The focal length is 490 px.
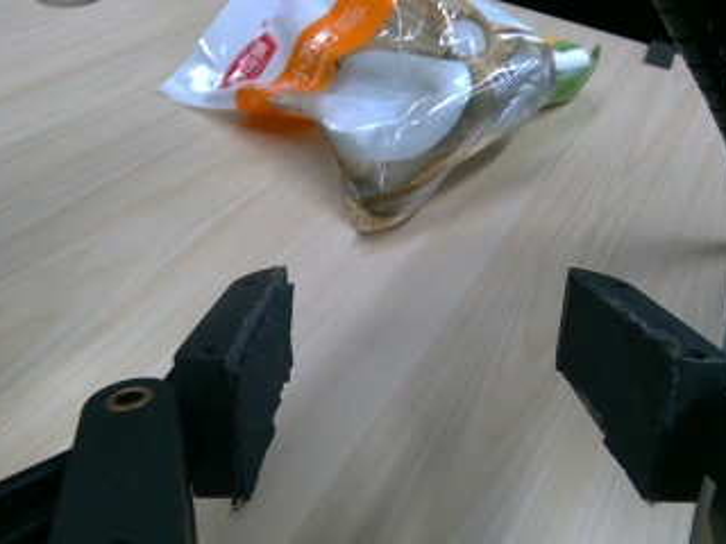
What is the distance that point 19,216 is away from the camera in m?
0.241

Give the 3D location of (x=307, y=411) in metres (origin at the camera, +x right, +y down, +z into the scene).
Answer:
(-0.020, 0.051, 0.181)

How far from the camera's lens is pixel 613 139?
0.307 metres

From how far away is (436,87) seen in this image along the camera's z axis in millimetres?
243

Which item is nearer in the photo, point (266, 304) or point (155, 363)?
point (266, 304)

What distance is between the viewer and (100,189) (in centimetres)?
25.6

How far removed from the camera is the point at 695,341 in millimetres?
72

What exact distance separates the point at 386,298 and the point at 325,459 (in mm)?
75

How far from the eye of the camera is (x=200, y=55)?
32.4cm

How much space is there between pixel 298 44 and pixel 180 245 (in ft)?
0.501

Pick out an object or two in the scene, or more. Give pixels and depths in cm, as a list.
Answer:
- orange-and-white bag [380,78]: 25.5 cm

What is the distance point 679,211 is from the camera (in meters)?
0.263

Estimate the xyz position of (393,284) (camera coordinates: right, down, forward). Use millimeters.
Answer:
(14, 6, 222)

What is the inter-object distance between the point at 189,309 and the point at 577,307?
161mm

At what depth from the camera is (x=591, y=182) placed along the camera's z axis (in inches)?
10.89

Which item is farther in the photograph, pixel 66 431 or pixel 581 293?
pixel 66 431

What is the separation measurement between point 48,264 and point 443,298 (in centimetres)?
17.5

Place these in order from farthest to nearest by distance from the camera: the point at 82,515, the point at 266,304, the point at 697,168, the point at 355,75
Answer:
the point at 697,168, the point at 355,75, the point at 266,304, the point at 82,515
